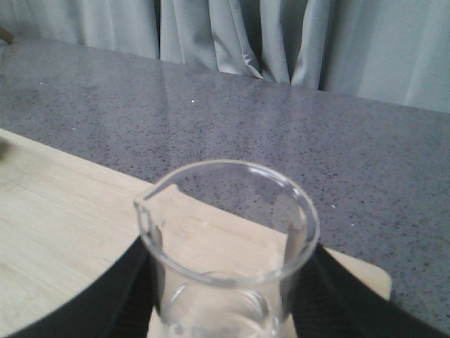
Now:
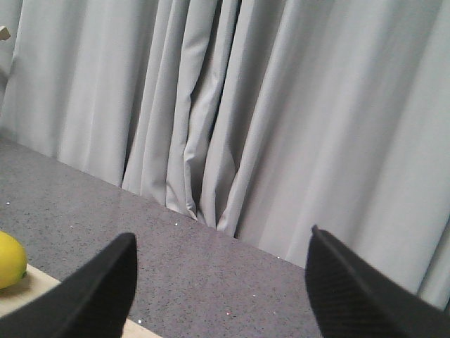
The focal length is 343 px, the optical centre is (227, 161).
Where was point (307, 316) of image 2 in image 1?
out of view
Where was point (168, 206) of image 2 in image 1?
[221, 69]
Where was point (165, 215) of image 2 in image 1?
[218, 78]
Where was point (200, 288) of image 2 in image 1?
[274, 146]
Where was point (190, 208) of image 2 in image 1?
[249, 62]
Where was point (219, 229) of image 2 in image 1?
[295, 82]
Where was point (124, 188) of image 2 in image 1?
[163, 59]
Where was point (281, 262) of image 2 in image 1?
[398, 108]
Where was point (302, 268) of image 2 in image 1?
[436, 111]
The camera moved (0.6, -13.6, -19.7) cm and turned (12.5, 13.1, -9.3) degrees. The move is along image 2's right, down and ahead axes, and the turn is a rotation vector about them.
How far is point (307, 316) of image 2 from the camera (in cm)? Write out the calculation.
Match in image 1: out of view, so can't triangulate
Depth: about 54.1 cm
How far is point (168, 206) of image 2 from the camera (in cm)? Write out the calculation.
Match in image 1: (221, 69)
Lens distortion: small
Without the rotation = (221, 69) rotated by (-12.5, -13.1, 9.3) degrees = (151, 138)
Disparity in y = 138 - 206 = -68 px
Pixels from centre = 138 - 161 = -23 px
Depth = (focal length * move down - pixels from centre * move ahead) / disparity = (343 * (-13.6) - (-23) * (-19.7)) / (-68) = (-4664.8 - 453.1) / (-68) = -5117.9 / (-68) = 75.3 cm
